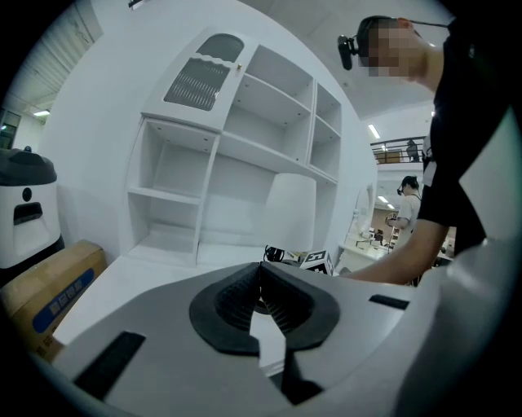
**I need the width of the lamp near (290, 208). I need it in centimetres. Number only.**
12.8

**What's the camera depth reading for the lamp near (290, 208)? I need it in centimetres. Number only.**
27.4

